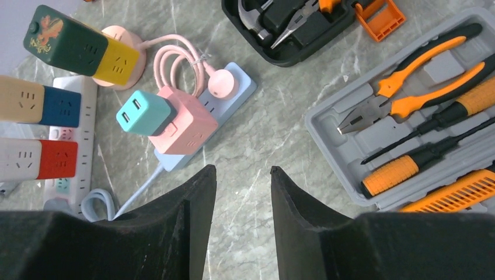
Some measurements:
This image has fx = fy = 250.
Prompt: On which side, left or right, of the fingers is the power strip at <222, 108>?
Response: left

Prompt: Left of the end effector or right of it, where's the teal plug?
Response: left

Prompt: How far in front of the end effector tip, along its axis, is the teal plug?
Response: about 9.5 centimetres

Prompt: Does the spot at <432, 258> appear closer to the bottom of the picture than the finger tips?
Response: yes

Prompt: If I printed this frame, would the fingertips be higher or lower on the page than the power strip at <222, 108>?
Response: lower

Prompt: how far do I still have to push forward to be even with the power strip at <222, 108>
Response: about 16.0 centimetres

